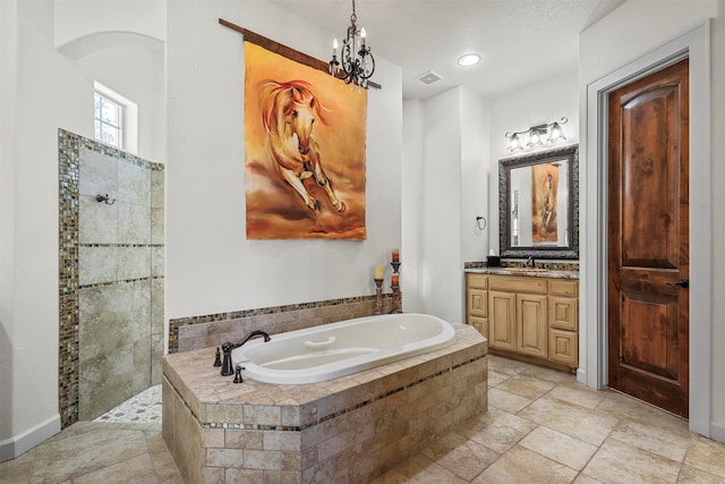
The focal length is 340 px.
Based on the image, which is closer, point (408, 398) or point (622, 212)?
point (408, 398)

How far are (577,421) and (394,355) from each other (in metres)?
1.36

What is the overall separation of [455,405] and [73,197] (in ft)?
8.81

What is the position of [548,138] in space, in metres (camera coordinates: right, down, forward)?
(1.90, -1.05, 3.48)

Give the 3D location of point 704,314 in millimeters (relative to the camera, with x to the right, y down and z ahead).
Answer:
(1991, 423, 1984)

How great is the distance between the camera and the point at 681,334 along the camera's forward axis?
7.03 ft

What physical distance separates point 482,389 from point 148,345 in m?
2.58

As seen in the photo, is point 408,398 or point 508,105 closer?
point 408,398

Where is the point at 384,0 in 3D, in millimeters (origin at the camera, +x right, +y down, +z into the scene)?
(154, -1680, 2371)

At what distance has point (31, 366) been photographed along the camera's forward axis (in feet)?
6.22

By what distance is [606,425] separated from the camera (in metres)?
2.12

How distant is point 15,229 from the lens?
5.99 ft

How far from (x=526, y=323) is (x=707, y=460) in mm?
1508

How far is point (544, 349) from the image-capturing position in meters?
3.08

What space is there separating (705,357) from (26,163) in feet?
13.1

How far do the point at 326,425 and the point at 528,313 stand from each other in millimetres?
2428

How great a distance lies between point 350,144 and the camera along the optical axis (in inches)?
110

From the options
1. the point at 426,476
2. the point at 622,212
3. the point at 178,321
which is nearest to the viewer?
the point at 426,476

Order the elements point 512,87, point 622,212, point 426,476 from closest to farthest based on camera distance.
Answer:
point 426,476 < point 622,212 < point 512,87

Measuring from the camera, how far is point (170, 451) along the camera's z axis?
1854mm

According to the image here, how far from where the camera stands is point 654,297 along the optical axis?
2.32 meters

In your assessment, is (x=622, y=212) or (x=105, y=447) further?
(x=622, y=212)

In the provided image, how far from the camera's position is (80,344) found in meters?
2.20
